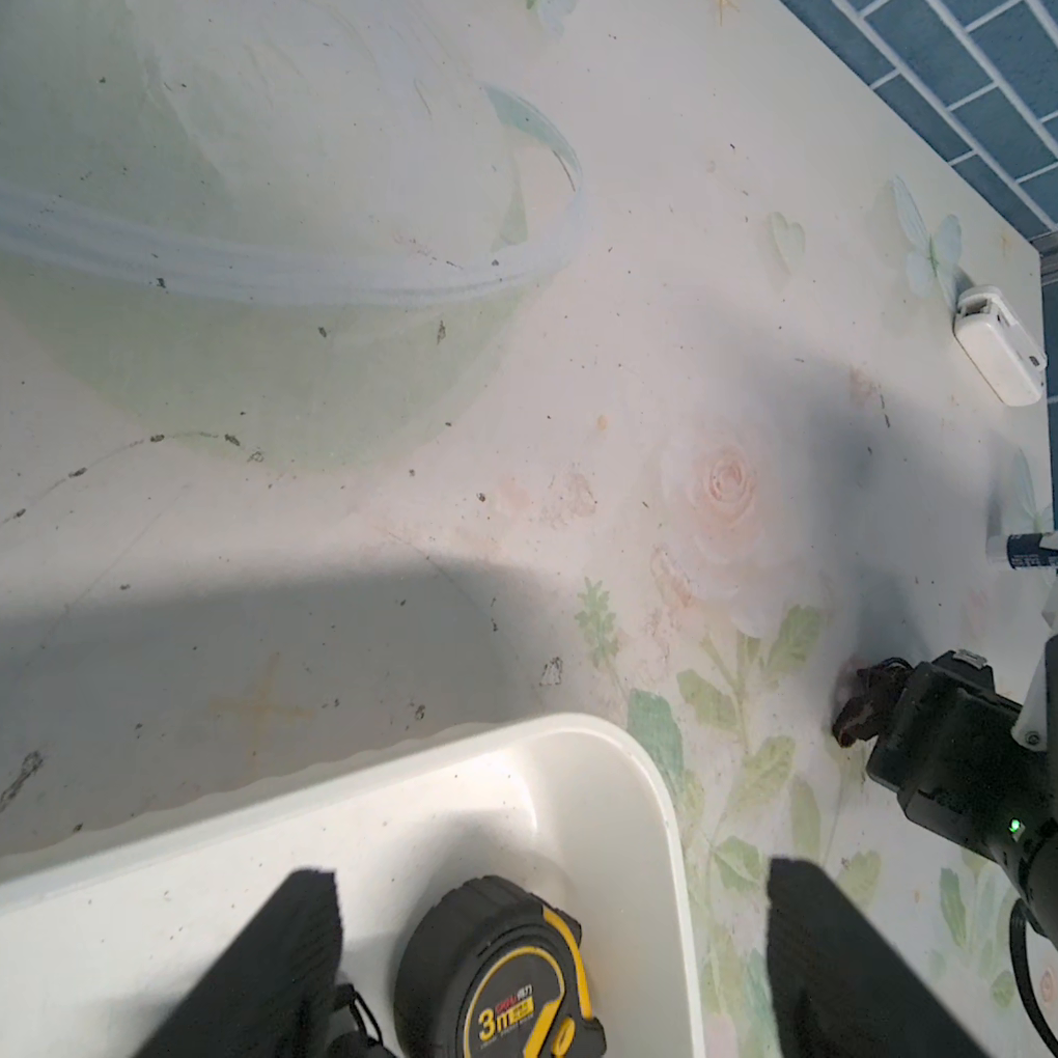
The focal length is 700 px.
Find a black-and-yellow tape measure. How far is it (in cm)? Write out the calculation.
Position in the image: (494, 995)
Endpoints: (400, 967), (585, 967)
Apparent size = 585 − 400 = 185 px
Physical size ≈ 6.1 cm
Depth = focal length × physical size ÷ apparent size = 700 × 6.1 ÷ 185 = 23.1 cm
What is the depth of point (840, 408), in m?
0.44
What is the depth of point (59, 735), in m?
0.19
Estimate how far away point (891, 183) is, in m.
0.52
